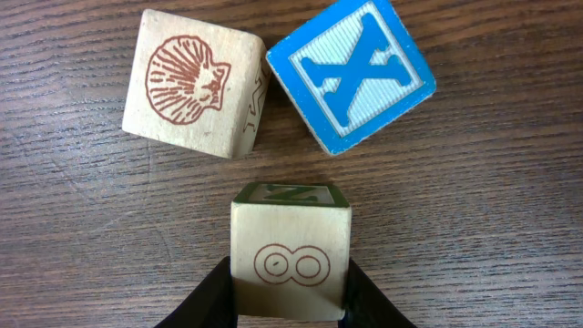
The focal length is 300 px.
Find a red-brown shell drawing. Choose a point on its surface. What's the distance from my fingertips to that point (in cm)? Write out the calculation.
Where the fingertips would meet: at (288, 271), depth ≈ 9.5 cm
Red-brown shell drawing: at (187, 78), depth ≈ 7.0 cm
Forward = object depth - fingertip depth = 7.0 - 9.5 = -2.5 cm
Right of the fingertips ≈ -2.4 cm
Down from the fingertips ≈ -5.5 cm
Total distance = √(forward² + right² + down²) = √((-2.5)² + (-2.4)² + (-5.5)²) = 6.5 cm
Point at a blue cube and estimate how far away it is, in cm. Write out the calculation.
Pixel: (351, 68)
Opposite edges: (296, 105), (407, 34)
Size in the image = √((407 - 296)² + (105 - 34)²) = 132 px
Real size ≈ 2.9 cm
Depth = focal length × real size / size in the image = 300 × 2.9 / 132 = 6.6 cm
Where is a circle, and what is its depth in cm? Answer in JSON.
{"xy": [306, 264], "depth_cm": 7.7}
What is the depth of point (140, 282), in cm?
11.0
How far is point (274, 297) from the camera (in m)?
0.08
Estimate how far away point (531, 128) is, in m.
0.10
